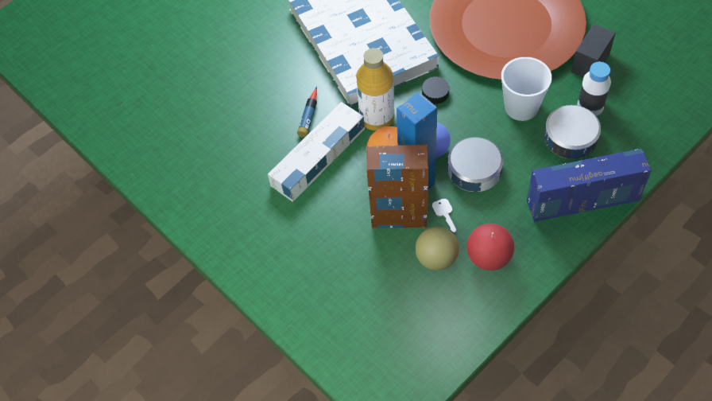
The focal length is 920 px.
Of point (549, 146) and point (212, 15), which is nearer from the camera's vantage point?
point (549, 146)

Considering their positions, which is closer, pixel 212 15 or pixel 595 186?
pixel 595 186

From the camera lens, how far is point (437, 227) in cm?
134.1

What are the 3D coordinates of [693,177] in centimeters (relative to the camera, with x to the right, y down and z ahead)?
(81.0, -5.6, 220.9)

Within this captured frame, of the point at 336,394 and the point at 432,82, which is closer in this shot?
the point at 336,394

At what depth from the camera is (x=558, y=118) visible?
1.448 metres

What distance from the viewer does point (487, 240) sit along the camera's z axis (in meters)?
1.313

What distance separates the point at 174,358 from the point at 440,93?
92.7cm

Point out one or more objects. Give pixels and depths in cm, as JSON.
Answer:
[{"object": "marker", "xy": [307, 114], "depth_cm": 150.3}, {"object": "box", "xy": [398, 185], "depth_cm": 129.9}, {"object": "bottle", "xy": [375, 91], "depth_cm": 141.0}]

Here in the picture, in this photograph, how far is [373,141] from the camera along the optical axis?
1.416m

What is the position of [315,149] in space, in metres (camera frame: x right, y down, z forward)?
(-0.064, -0.080, 1.443)

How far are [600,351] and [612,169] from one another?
0.777m

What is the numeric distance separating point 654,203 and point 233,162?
3.749ft

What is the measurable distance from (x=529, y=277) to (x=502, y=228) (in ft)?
0.281

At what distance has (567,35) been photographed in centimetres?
156.4

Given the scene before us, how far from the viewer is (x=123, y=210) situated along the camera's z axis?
7.396ft

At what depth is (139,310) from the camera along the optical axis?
6.928 ft

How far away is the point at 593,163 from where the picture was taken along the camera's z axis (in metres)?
1.341
